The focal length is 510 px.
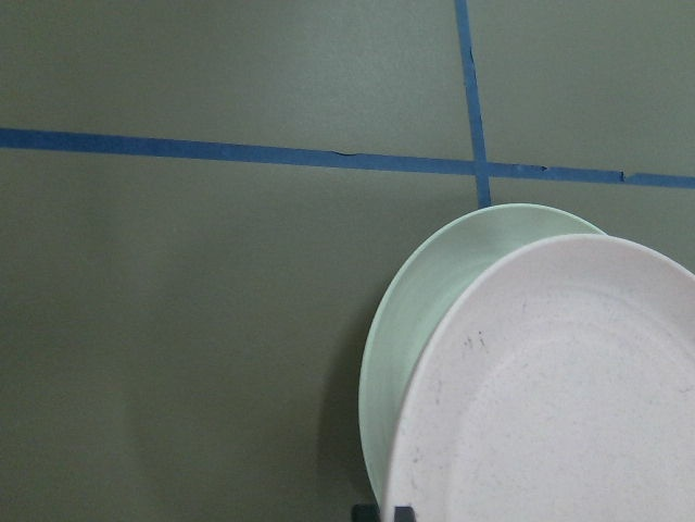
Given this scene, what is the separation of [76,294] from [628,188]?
1.236 feet

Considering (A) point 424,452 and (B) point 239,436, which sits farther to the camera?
(B) point 239,436

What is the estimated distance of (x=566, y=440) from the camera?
21.5cm

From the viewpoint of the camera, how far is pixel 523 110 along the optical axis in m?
0.360

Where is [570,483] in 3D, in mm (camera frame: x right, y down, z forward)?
(94, 92, 212)

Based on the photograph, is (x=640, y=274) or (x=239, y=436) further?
(x=239, y=436)

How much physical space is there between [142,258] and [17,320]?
6.2 cm

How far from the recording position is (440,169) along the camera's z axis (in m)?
0.328

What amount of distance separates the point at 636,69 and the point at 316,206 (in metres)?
0.302

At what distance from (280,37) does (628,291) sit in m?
0.239

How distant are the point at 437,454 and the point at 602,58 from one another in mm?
353

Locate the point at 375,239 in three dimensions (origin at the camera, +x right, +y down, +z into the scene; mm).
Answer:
(16, -15, 303)

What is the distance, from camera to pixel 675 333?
0.786ft

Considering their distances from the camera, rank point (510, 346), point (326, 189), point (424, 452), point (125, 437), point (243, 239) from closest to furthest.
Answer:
1. point (424, 452)
2. point (510, 346)
3. point (125, 437)
4. point (243, 239)
5. point (326, 189)

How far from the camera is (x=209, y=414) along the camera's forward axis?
257mm

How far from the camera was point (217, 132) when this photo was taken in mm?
285

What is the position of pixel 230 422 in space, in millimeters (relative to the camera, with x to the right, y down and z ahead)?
(-60, 81, 260)

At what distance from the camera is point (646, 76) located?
0.409 meters

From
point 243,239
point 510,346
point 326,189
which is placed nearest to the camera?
point 510,346

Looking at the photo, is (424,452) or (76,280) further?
(76,280)

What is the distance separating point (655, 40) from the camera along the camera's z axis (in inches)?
16.58

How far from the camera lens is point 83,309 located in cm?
24.7

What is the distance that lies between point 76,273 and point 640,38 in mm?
452
